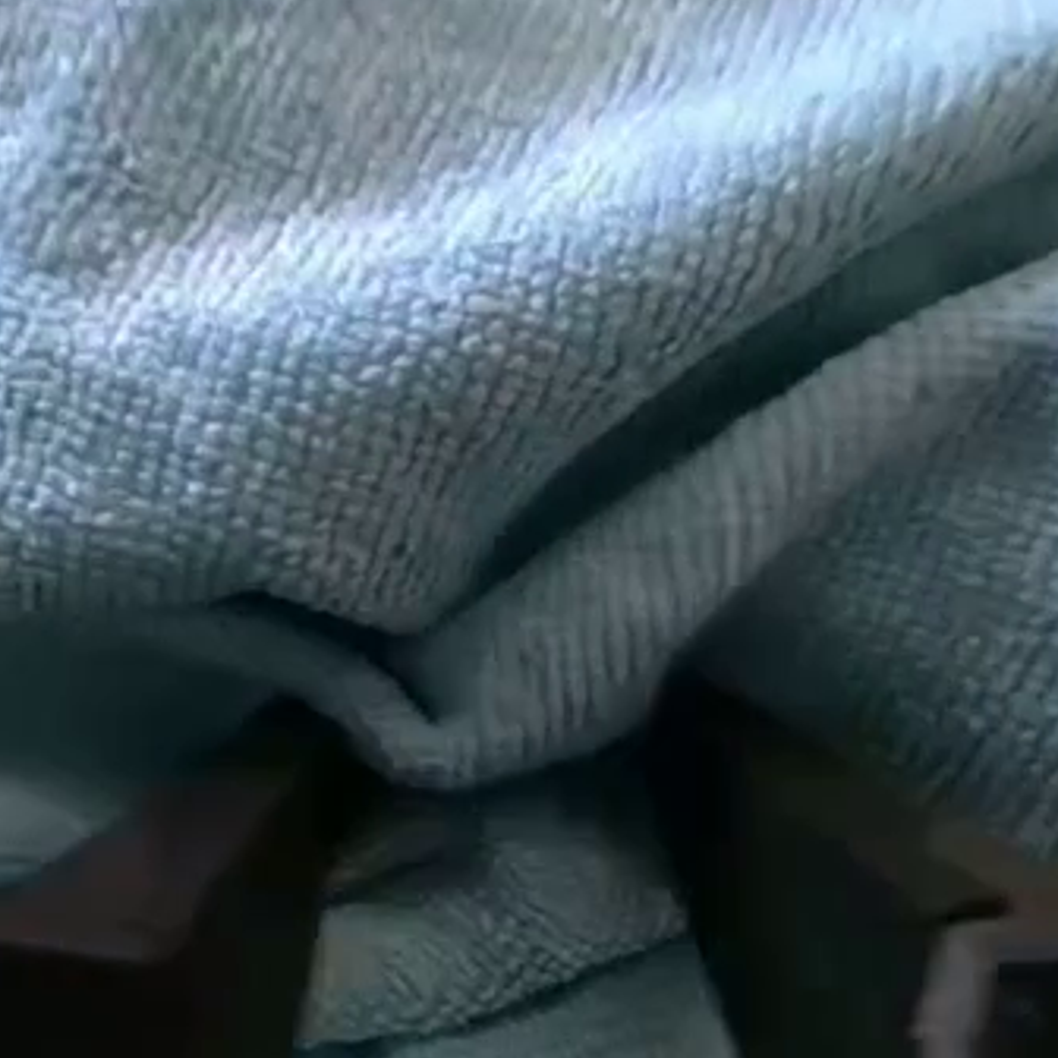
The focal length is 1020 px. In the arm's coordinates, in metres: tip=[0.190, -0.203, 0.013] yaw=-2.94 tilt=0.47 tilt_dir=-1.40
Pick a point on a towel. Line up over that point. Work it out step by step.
Towel: pixel (96, 357)
Where the gripper would land: (511, 723)
Gap right in the image: about -0.037 m
Gap up in the image: about 0.031 m
Image right, in the arm's axes = (cos(yaw), sin(yaw)) = (cos(-2.94), sin(-2.94)) = (-0.980, -0.200)
Image up, in the arm's axes = (-sin(yaw), cos(yaw)) = (0.200, -0.980)
Move = gap right * image right + gap up * image up = -0.037 * (-0.980, -0.200) + 0.031 * (0.200, -0.980) = (0.042, -0.023) m
Target = tip + move = (0.190, -0.203) + (0.042, -0.023) = (0.232, -0.226) m
Distance to move = sqrt(0.042^2 + (-0.023)^2) = 0.048 m
Already lined up (within 0.02 m)? 0.048 >= 0.02, so no
